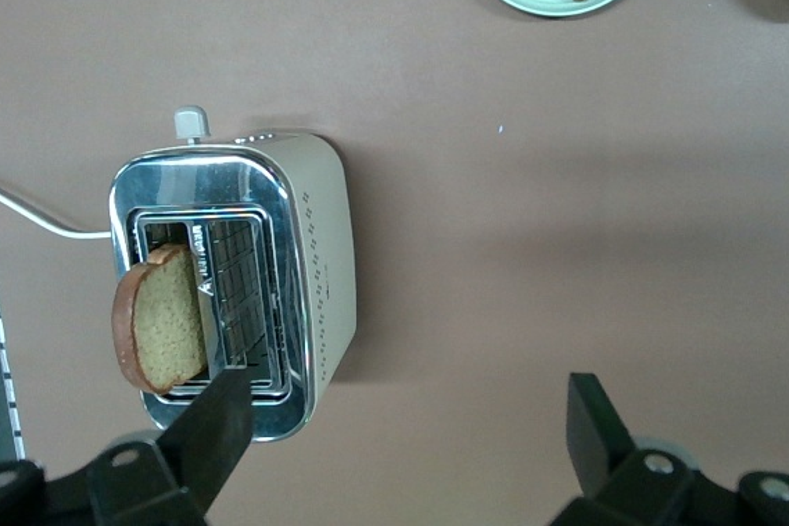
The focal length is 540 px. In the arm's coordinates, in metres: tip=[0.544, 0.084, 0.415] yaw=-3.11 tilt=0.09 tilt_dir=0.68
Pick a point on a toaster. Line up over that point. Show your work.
Toaster: at (247, 278)
Where the gripper would land: (462, 201)
Gap right in the picture ≈ -0.171 m
Gap up in the picture ≈ -0.039 m
Picture right, in the arm's axes = (cos(yaw), sin(yaw)) = (cos(-3.11), sin(-3.11)) = (-1.000, -0.032)
Picture up, in the arm's axes = (-sin(yaw), cos(yaw)) = (0.032, -1.000)
Move = gap right × picture right + gap up × picture up = -0.171 × (-1.000, -0.032) + (-0.039) × (0.032, -1.000) = (0.170, 0.044) m
Target = tip + move = (0.544, 0.084) + (0.170, 0.044) = (0.714, 0.128) m
Length of the move = √(0.170² + 0.044²) = 0.176 m
Already lined up (within 0.02 m)? 0.176 ≥ 0.02, so no
